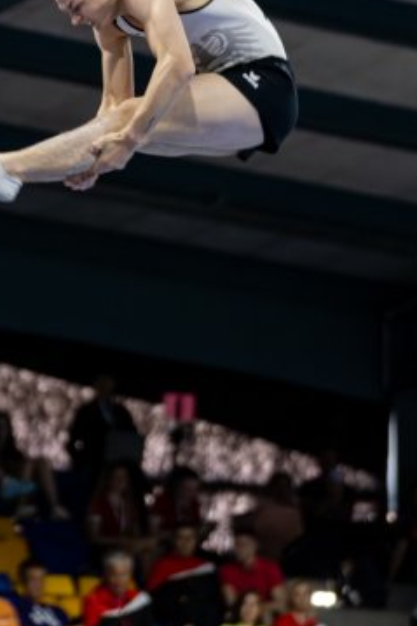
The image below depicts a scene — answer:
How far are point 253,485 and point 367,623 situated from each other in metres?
3.22

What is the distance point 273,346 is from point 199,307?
30.2 inches

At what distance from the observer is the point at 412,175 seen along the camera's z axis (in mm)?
20438

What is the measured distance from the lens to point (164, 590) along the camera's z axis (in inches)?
690

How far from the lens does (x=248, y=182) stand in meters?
20.4

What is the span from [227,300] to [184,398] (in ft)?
3.01

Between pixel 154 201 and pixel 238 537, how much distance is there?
129 inches

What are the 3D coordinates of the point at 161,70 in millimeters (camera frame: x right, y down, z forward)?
(-135, -700, 7678)

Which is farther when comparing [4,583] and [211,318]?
[211,318]

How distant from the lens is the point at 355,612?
1994cm

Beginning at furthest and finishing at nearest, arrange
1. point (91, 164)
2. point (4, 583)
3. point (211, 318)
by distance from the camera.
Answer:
point (211, 318), point (4, 583), point (91, 164)

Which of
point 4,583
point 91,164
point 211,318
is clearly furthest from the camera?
point 211,318

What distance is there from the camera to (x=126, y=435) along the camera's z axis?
20204 millimetres

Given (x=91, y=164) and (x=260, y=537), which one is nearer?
(x=91, y=164)

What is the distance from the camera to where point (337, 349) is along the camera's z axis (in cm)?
2296

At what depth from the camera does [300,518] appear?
2092 cm

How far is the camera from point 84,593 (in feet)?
59.2

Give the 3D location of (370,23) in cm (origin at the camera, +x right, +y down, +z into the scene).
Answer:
(104, -185, 1697)

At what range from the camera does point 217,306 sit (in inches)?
881

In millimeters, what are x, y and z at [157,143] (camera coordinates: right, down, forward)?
(-153, -513, 8070)

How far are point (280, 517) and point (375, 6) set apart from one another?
4.90m

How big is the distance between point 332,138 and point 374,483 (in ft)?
15.7
